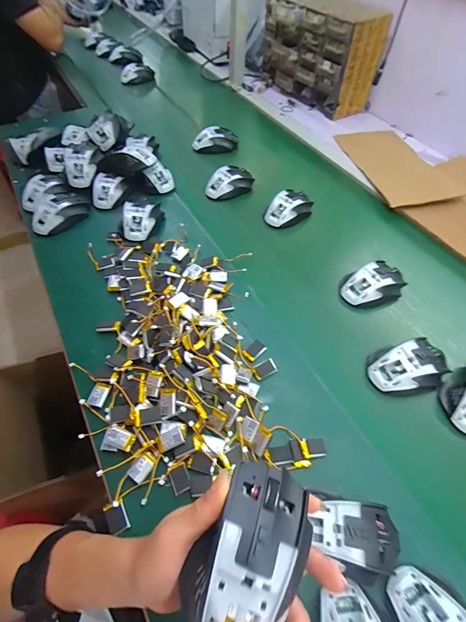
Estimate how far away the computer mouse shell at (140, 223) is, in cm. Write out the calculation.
Edge pixels: (121, 220), (163, 220)
Real span ≈ 8.1 cm
Span in pixels = 163 - 121 = 42 px
Focal length ≈ 310 px
Distance from the camera = focal length · real span / span in pixels = 310 · 8.1 / 42 = 59.8 cm
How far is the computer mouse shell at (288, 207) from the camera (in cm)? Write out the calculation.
Edge pixels: (264, 212), (311, 212)
Real span ≈ 9.8 cm
Span in pixels = 311 - 264 = 47 px
Distance from the camera = focal length · real span / span in pixels = 310 · 9.8 / 47 = 64.6 cm
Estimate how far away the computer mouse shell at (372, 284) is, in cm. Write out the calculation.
Edge pixels: (339, 284), (406, 284)
Real span ≈ 11.5 cm
Span in pixels = 406 - 339 = 67 px
Distance from the camera = focal length · real span / span in pixels = 310 · 11.5 / 67 = 53.2 cm
